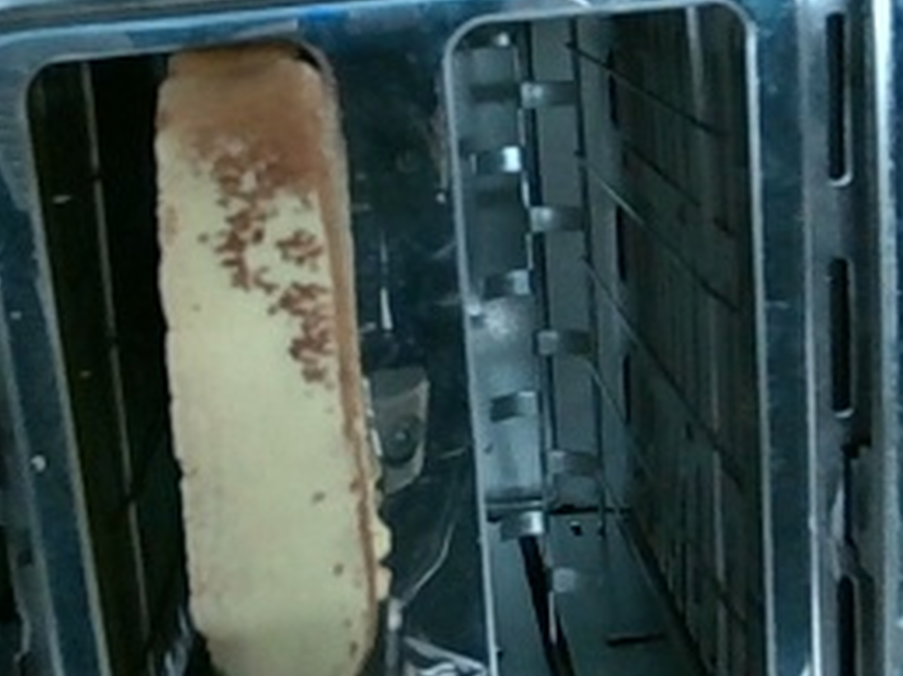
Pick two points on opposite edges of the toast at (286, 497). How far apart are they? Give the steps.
Real span ≈ 2.0 cm
Edges: (182, 508), (377, 488)
Apparent span = √((377 - 182)² + (508 - 488)²) = 196 px
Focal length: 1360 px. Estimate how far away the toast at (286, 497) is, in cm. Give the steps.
Depth = focal length · real span / apparent span = 1360 · 2.0 / 196 = 13.9 cm
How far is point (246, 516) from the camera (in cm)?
13.7
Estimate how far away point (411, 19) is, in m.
0.162
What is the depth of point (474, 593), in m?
0.178
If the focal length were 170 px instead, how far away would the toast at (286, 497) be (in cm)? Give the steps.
Depth = focal length · real span / apparent span = 170 · 2.0 / 196 = 1.7 cm
